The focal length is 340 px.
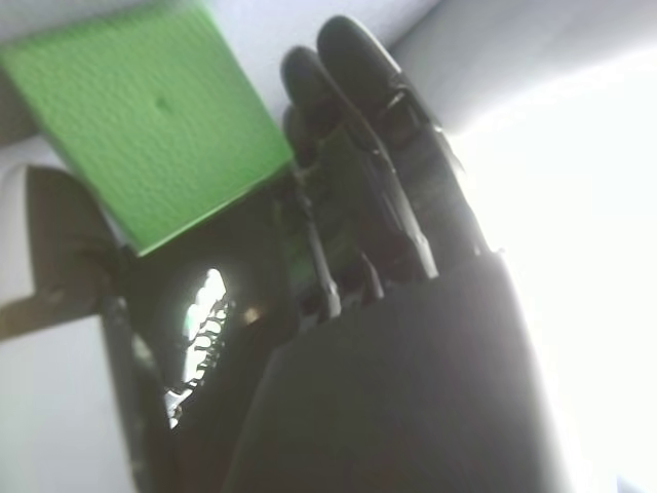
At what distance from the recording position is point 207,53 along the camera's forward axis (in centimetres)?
10.5

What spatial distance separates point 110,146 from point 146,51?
0.031 m

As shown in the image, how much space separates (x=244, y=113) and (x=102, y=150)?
42 mm

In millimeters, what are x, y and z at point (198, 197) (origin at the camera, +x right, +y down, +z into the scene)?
(-45, -19, 100)

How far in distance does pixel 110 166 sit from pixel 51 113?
1.8cm

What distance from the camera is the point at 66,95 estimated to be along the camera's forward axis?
8.6 cm

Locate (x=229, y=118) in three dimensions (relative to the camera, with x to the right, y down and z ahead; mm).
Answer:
(-39, -46, 107)

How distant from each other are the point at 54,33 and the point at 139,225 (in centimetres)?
5.4

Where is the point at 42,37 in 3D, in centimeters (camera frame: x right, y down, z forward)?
(-7.9, -5.8, 8.4)

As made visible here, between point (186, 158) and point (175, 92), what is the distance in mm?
20

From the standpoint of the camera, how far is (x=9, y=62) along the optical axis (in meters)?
0.080

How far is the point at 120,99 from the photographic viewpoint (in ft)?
0.303

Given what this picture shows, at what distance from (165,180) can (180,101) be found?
0.081 ft

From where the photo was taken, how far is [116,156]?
0.299 feet

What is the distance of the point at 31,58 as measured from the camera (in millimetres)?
82

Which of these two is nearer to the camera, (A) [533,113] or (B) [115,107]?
(B) [115,107]

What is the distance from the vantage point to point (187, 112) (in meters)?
0.101

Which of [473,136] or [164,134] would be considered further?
[473,136]

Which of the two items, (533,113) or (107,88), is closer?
(107,88)

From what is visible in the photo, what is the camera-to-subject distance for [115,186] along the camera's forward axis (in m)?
0.091

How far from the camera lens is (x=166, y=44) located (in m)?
0.099
